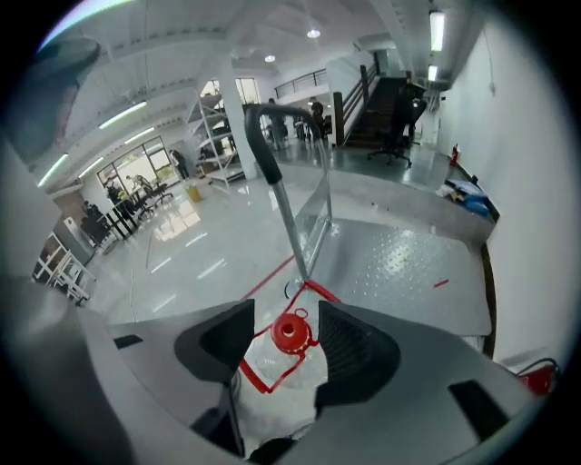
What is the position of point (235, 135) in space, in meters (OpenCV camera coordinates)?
(-0.975, -1.827, 2.098)

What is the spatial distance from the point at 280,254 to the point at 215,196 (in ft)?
6.525

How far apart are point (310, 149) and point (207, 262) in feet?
10.215

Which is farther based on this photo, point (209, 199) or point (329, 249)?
point (209, 199)

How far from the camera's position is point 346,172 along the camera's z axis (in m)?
1.388

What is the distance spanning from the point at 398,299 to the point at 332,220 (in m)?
0.615

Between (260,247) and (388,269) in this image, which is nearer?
(388,269)

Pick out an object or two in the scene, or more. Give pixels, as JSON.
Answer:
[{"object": "red cap", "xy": [291, 331]}]

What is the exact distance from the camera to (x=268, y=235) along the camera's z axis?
3.976 feet

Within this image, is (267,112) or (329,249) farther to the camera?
(329,249)

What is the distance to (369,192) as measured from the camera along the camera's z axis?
1.308 meters

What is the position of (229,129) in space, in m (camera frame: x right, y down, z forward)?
(-1.203, -2.144, 2.238)

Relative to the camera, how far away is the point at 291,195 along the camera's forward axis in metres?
1.729

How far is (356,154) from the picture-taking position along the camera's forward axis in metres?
2.022

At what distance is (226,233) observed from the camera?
1341 millimetres

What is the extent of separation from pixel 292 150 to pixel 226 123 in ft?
5.406

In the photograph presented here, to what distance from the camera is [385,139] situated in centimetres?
141.0

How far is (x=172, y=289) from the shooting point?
0.890m
